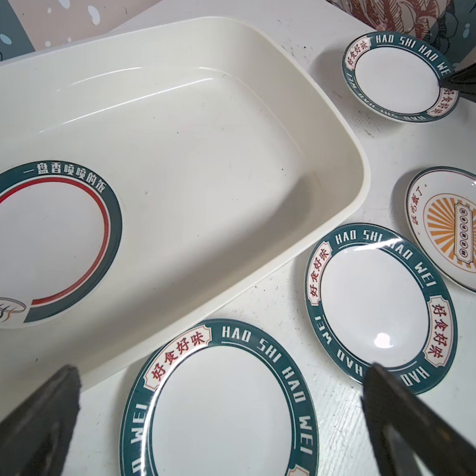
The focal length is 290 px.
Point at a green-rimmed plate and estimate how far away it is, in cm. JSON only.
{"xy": [379, 302], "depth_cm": 34.9}
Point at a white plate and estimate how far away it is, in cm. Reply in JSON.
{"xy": [468, 226], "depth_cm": 41.1}
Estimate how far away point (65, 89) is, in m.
0.372
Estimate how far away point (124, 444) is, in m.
0.254
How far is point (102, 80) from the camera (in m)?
0.390
